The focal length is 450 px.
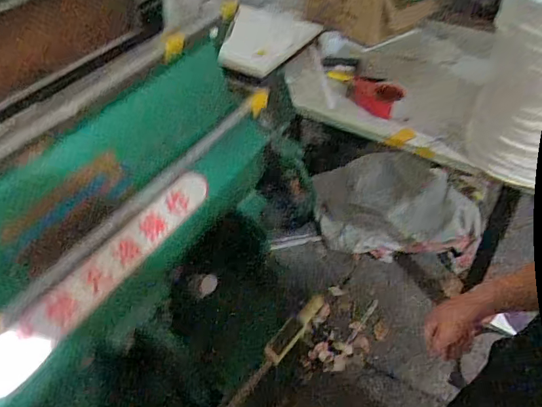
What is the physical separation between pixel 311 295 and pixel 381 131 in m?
0.697

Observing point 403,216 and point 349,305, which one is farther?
point 403,216

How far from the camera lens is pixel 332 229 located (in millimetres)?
1880

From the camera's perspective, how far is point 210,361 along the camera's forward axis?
1.391 m

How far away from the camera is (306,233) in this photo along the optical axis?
190.9 centimetres

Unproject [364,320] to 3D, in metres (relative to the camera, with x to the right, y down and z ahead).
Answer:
(0.343, 0.426, 1.652)

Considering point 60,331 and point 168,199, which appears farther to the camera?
point 168,199

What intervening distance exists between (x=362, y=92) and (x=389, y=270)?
73.9 centimetres

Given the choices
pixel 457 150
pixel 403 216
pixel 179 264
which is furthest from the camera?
pixel 403 216

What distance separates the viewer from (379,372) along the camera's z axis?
1.526m

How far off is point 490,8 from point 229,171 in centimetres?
125.5

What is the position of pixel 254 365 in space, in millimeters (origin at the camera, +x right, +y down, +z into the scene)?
(-52, 516, 1435)

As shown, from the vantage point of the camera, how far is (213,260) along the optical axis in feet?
4.371

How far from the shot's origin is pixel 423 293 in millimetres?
1697

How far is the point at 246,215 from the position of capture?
1.270 metres

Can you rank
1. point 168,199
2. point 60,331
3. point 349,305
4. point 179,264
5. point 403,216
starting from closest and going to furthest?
point 60,331, point 168,199, point 179,264, point 349,305, point 403,216

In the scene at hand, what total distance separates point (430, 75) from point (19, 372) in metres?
1.473

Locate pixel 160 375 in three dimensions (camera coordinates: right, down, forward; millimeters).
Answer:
(-317, 493, 1291)

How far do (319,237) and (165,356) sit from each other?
0.832 m

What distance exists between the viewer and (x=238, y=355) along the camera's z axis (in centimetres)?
141.6

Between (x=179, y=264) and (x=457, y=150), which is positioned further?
(x=179, y=264)

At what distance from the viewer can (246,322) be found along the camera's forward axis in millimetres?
1430

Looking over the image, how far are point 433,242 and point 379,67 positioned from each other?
0.738m
